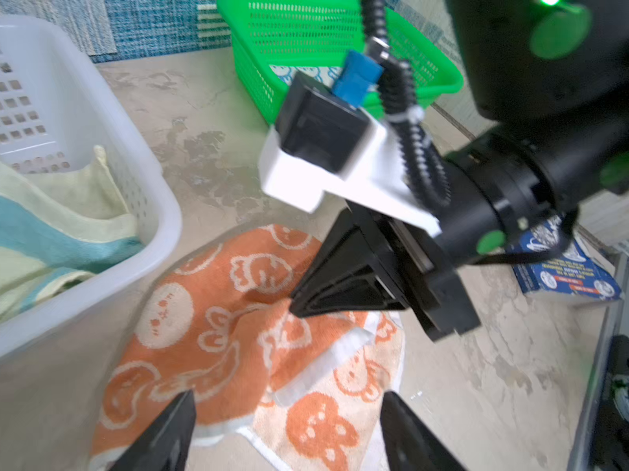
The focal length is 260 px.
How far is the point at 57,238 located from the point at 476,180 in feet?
0.810

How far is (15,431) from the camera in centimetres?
16.5

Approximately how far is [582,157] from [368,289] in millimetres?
126

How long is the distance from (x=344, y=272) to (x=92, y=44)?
1.608 feet

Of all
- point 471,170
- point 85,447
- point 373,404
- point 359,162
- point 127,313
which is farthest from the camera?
point 373,404

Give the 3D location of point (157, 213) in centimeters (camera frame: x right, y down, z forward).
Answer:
(-10.5, -1.4, 16.7)

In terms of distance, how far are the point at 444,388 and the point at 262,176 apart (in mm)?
294

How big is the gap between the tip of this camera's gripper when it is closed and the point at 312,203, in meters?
0.067

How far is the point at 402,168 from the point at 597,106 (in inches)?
3.59

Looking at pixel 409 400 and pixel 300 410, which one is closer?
pixel 300 410

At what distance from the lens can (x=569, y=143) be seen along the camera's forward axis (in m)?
0.137

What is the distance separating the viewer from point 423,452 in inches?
2.66

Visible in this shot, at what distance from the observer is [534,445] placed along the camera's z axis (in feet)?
0.978

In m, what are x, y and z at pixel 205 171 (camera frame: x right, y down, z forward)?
(-0.138, -0.076, 0.319)

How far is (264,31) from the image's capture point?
0.436 m

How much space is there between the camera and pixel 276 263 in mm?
259

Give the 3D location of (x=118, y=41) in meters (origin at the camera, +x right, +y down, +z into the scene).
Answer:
(-0.305, -0.283, 0.373)

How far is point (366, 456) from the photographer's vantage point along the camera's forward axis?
0.237 m

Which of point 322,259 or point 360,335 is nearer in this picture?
point 322,259

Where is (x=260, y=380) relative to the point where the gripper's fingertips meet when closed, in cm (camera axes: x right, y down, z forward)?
(-2.3, 3.5, 6.7)

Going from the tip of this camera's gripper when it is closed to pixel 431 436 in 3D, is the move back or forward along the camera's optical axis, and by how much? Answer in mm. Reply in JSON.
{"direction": "back", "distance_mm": 23}

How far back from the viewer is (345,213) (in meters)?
0.177

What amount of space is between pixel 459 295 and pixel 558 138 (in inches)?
3.35

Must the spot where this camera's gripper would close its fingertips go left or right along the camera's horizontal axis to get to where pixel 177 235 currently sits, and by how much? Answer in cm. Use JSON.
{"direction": "left", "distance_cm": 7.8}

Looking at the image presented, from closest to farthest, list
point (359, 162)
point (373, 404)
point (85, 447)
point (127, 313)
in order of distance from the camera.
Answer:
1. point (359, 162)
2. point (85, 447)
3. point (127, 313)
4. point (373, 404)

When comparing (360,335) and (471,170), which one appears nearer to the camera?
(471,170)

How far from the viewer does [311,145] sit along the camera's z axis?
103 millimetres
